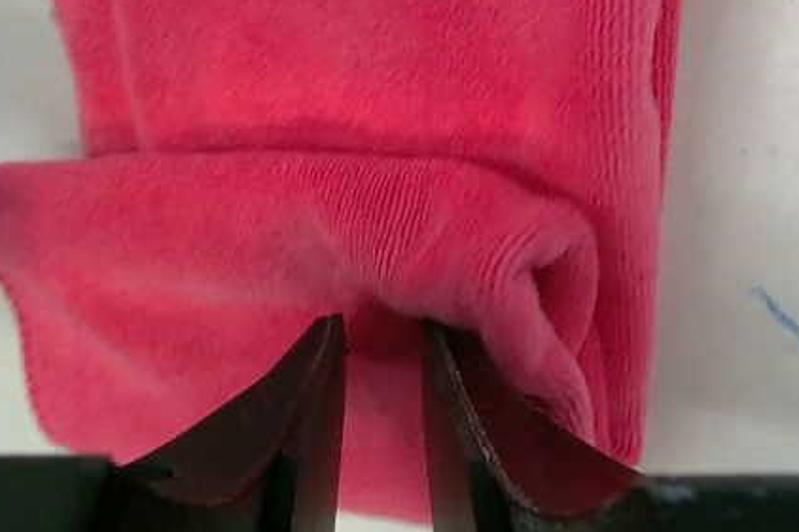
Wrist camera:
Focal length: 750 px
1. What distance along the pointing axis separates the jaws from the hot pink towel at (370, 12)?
1.6 inches
